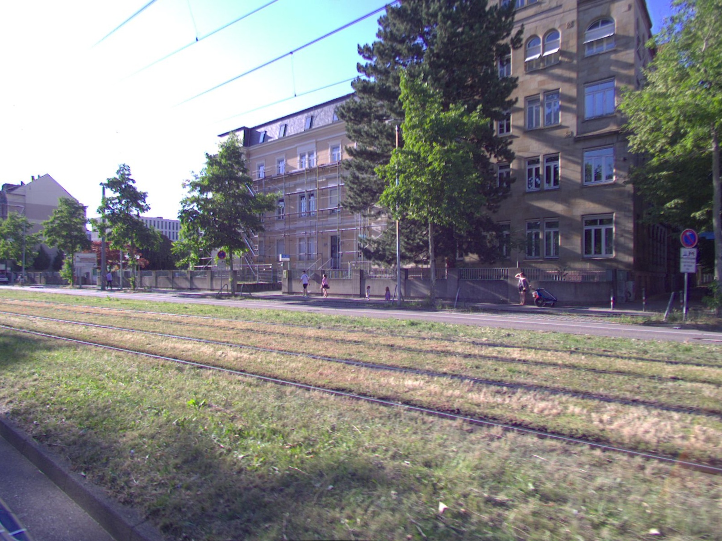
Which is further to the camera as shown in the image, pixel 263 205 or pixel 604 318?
pixel 263 205

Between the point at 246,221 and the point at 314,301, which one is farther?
the point at 246,221

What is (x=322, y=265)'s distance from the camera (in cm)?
4322

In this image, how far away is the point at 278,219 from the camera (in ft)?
157

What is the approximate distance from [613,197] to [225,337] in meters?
26.3

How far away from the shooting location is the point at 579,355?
7.50 metres

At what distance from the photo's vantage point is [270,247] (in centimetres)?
4809

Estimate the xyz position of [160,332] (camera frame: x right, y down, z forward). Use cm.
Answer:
(-459, 137, 1008)

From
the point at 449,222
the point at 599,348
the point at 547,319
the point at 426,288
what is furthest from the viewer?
the point at 426,288

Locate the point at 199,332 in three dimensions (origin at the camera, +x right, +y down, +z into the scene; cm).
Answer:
(-369, 137, 1011)

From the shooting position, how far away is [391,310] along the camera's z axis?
21426 mm

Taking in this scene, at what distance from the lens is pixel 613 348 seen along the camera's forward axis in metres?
8.52

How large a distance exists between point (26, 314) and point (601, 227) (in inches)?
1166

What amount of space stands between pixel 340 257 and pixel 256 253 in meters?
12.4

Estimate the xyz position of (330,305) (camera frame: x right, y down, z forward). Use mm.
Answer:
(-1772, 1932, 25485)

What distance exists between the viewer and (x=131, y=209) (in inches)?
1623

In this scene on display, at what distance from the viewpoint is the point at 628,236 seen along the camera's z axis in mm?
27328

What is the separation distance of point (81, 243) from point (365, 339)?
52031mm

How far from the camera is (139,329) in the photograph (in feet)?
35.1

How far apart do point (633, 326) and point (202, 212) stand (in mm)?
24137

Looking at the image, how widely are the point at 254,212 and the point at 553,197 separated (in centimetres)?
1989

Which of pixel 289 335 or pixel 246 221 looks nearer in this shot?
pixel 289 335

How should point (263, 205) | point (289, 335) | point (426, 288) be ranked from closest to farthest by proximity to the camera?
point (289, 335) → point (426, 288) → point (263, 205)
